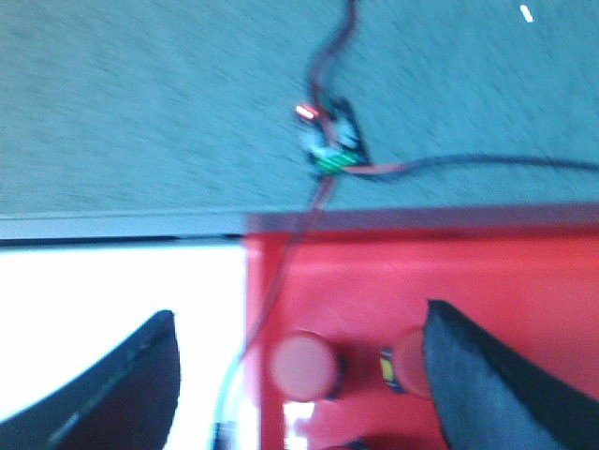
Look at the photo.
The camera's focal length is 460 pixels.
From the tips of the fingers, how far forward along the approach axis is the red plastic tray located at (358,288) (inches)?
Close to 8.0 inches.
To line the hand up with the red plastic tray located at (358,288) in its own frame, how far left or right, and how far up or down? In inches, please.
Shift 1.6 inches to the right and 3.9 inches down.
